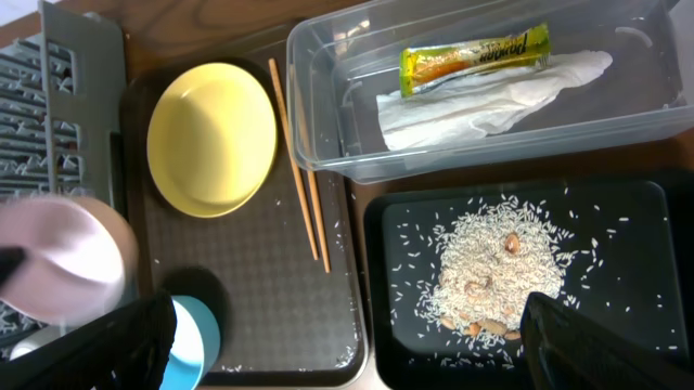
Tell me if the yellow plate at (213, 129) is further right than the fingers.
no
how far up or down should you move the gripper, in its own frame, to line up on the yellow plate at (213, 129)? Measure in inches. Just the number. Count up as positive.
-1.5
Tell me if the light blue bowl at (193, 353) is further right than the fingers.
no
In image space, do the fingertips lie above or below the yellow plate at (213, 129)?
below
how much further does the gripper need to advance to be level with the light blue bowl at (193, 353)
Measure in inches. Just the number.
9.4
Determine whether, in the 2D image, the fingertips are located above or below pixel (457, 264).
below
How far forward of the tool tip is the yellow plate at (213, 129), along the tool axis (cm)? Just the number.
36.0
